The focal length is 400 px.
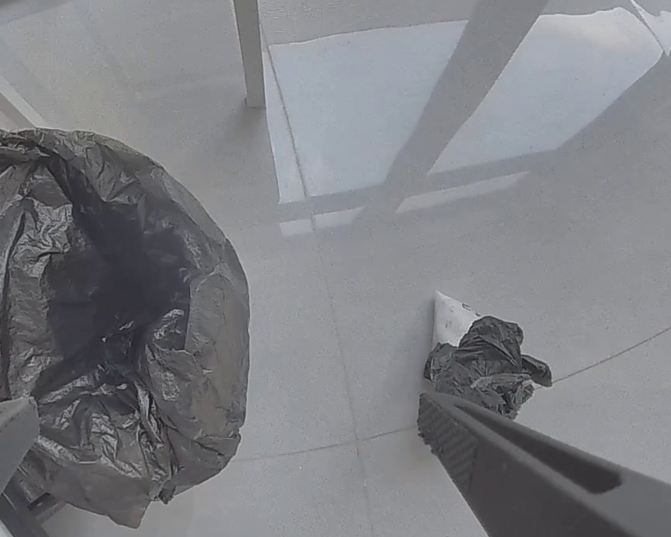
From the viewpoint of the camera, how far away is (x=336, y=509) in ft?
1.50

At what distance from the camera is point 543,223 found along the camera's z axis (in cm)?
55.7

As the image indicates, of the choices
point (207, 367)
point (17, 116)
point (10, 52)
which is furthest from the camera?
point (10, 52)

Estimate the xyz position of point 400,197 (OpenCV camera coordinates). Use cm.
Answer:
(8.7, -9.1, 53.8)

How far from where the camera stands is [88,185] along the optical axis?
253mm

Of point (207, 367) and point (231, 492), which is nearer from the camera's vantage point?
point (207, 367)

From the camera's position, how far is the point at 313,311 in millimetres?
497

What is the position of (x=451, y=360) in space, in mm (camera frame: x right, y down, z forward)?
(113, 89, 402)

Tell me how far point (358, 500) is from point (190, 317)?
1.159ft

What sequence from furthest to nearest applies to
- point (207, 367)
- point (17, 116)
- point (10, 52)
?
point (10, 52) → point (17, 116) → point (207, 367)

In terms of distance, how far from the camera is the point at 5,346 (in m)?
0.20

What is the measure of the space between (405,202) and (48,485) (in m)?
0.48

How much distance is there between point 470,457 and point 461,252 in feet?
1.54

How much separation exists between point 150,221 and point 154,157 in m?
0.30

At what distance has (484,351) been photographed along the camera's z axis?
0.38 metres

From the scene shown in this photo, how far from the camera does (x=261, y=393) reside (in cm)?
47.2

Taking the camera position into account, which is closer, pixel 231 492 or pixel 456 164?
pixel 231 492

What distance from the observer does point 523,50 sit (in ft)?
2.02

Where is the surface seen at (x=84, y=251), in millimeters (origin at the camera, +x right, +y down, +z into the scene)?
(-184, -8, 262)

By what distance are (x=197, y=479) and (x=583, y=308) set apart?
1.708ft

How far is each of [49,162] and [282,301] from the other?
31.3cm

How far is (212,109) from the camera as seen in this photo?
0.53m

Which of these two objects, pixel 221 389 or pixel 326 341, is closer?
pixel 221 389
